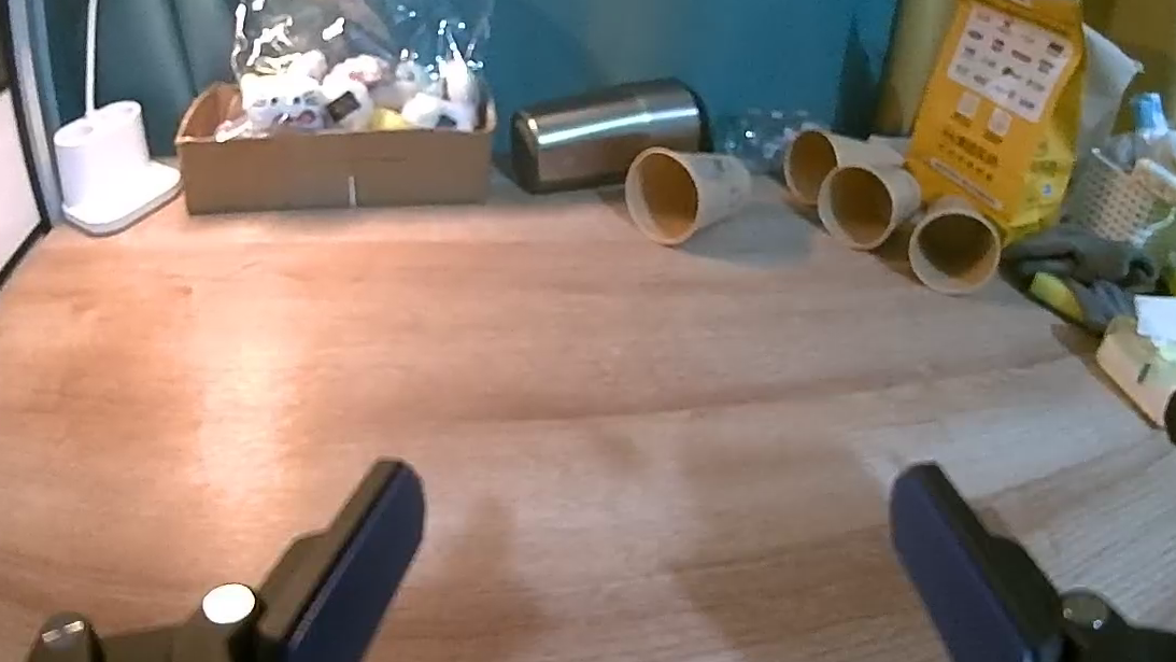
To tow the lit desk lamp over to the steel tumbler, which way should the robot drag it, right or left?
right
Would you need to add to the lit desk lamp's x-coordinate to reach the centre's x?
yes
